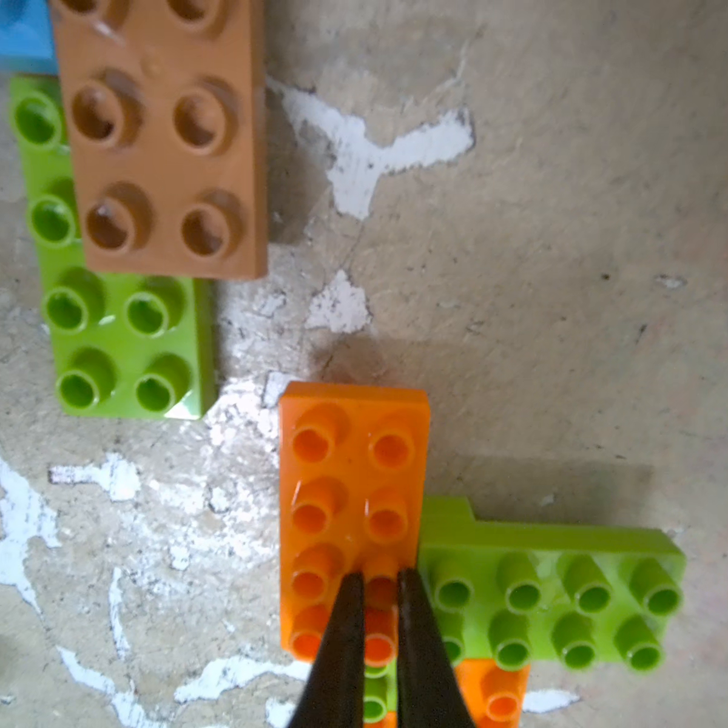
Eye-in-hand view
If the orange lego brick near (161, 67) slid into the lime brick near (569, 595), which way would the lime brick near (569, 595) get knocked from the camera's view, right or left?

Right.

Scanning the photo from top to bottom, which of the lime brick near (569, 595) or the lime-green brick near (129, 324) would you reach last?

The lime brick.

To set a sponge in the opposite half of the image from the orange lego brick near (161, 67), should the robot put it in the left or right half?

Right.

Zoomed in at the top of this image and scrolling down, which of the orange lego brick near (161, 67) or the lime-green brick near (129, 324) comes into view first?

The orange lego brick.

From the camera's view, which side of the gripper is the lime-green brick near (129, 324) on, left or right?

Left.

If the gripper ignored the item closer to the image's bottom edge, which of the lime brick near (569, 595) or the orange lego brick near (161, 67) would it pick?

The orange lego brick.

